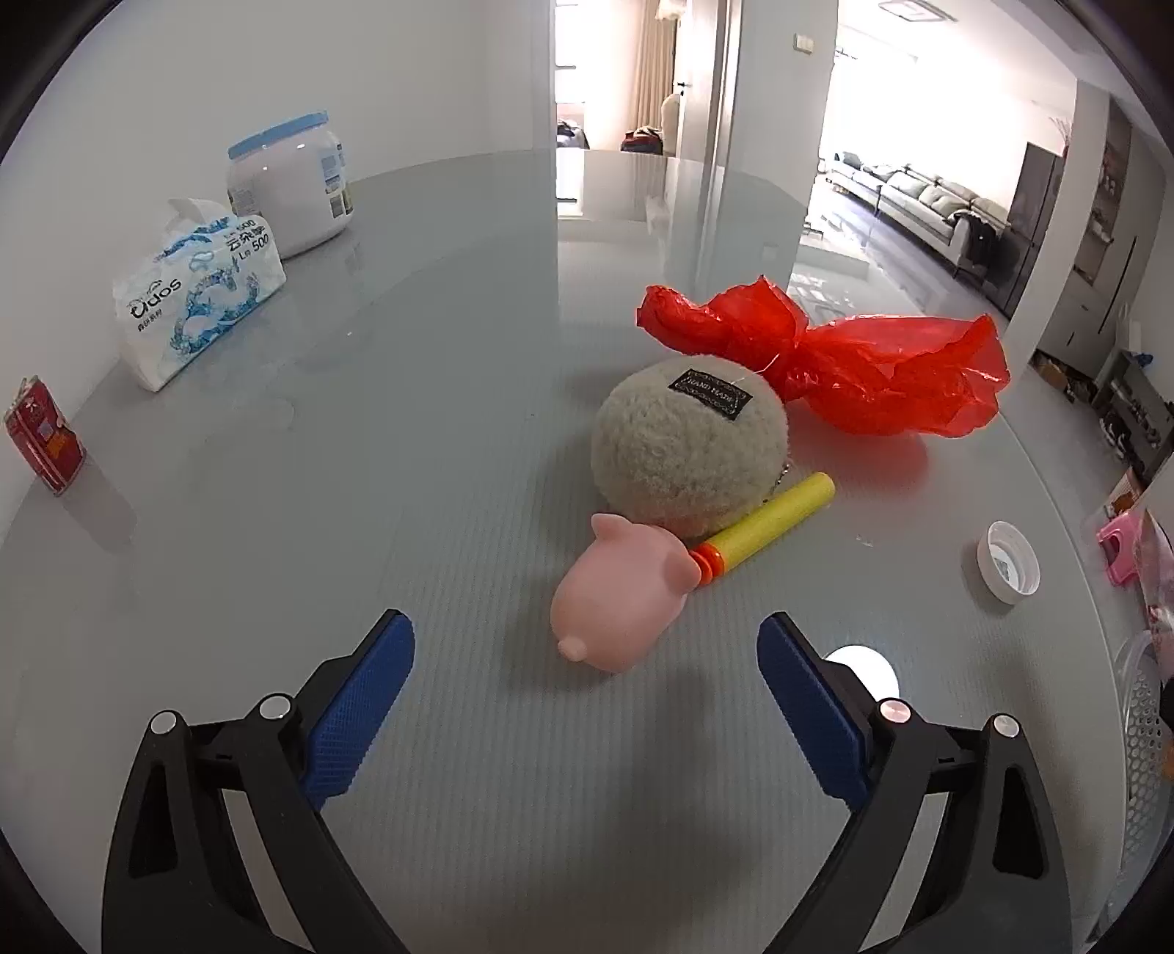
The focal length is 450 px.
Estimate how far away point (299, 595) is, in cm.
13.9
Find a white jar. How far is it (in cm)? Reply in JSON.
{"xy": [287, 173], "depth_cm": 29.6}
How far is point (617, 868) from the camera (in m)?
0.090
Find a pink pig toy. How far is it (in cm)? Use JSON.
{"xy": [621, 594], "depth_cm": 11.5}
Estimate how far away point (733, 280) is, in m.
0.304
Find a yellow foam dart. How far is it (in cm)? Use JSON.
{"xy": [784, 511], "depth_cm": 15.0}
